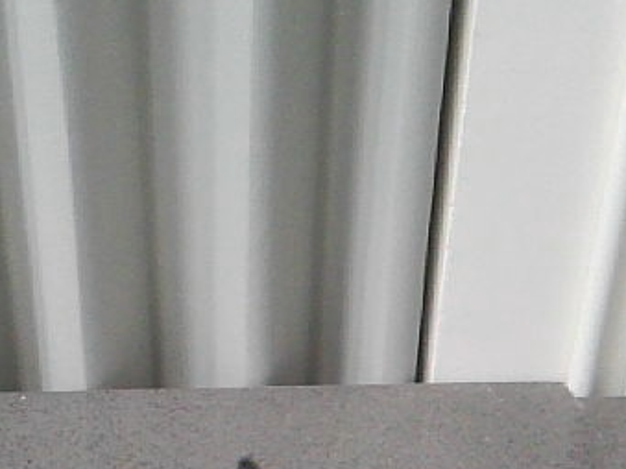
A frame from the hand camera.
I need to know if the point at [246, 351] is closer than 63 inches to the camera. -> yep
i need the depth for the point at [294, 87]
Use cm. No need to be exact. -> approx. 66 centimetres
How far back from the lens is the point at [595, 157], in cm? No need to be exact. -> approx. 68 centimetres
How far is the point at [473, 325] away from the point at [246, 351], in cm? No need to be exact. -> approx. 18 centimetres
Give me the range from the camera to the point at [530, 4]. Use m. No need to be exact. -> approx. 0.64 metres
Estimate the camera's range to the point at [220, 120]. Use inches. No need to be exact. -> approx. 26 inches
